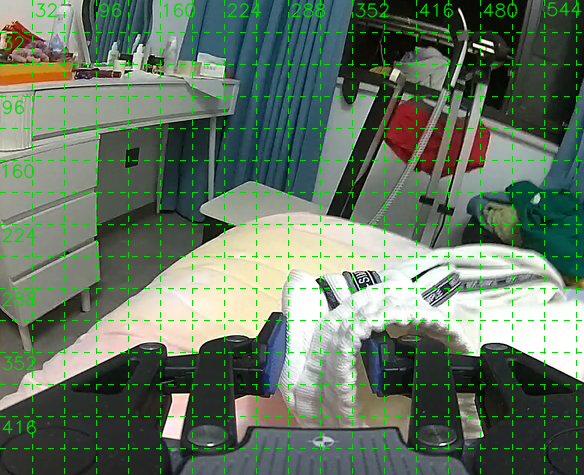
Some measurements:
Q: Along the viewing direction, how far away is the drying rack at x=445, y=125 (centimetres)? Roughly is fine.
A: 123
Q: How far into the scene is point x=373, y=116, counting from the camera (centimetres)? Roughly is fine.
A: 97
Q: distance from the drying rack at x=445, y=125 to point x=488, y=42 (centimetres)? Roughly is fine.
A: 36
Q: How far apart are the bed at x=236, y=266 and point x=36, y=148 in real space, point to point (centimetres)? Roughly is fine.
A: 74
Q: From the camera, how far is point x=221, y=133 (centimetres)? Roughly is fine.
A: 190
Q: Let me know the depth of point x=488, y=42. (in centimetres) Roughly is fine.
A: 91
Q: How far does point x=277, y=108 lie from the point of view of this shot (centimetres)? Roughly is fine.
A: 176
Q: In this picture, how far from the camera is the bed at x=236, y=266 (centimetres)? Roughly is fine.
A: 49
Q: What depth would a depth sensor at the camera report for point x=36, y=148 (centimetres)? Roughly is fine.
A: 84
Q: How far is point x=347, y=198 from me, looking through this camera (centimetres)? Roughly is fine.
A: 107
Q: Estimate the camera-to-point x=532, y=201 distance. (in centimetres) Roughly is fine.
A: 125
